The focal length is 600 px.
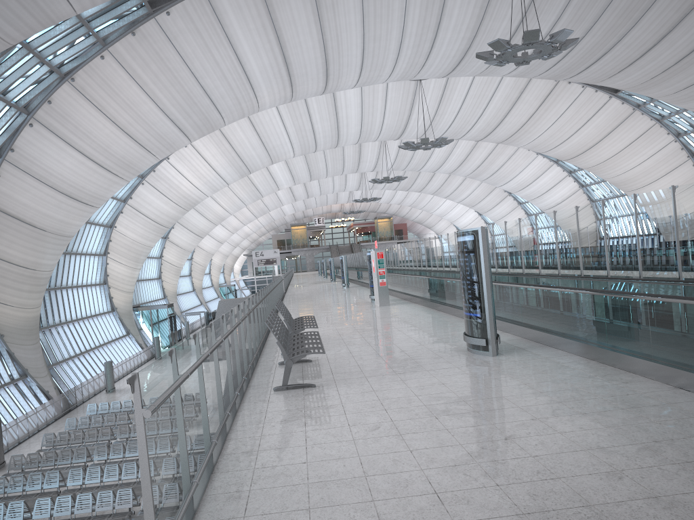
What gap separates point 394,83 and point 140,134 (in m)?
21.1

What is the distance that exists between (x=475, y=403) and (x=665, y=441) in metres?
1.93

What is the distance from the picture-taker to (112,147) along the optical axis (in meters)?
29.0

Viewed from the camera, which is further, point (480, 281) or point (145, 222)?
point (145, 222)

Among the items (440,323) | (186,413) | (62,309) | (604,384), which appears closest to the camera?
(186,413)

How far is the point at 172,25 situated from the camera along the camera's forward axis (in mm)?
25148

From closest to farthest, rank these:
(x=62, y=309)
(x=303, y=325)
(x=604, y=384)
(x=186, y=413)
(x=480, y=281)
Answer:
(x=186, y=413) → (x=604, y=384) → (x=480, y=281) → (x=303, y=325) → (x=62, y=309)

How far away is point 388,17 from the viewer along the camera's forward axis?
92.1ft

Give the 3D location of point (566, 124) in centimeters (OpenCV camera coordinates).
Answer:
(1777, -1096, 4871)

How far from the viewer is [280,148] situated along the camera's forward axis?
4854 centimetres

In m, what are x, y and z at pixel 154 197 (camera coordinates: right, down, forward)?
(-14.71, -4.78, 45.87)

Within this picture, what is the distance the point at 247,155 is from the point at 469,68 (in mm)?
19915

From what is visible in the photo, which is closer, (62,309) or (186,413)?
(186,413)

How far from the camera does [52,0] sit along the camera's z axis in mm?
15473

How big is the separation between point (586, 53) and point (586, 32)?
2009 millimetres

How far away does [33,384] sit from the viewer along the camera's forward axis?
30627mm

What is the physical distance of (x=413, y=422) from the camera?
565cm

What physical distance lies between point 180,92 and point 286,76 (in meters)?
5.45

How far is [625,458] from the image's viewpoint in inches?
167

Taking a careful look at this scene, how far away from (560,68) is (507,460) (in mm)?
34338

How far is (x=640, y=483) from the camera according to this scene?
3.80m

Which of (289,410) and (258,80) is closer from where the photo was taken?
(289,410)

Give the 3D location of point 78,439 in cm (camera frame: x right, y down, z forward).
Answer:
(-1044, 697, 2336)
